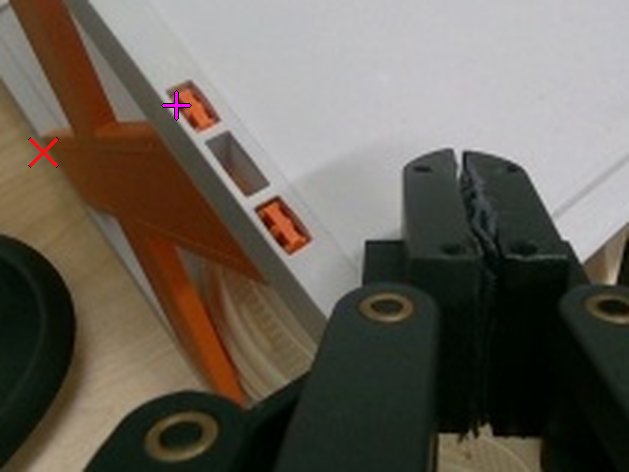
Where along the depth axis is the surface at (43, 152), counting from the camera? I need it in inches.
I'd estimate 11.7 inches.
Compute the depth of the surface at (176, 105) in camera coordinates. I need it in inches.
4.5 inches, roughly.
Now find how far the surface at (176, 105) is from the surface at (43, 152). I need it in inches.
It's about 8.1 inches.
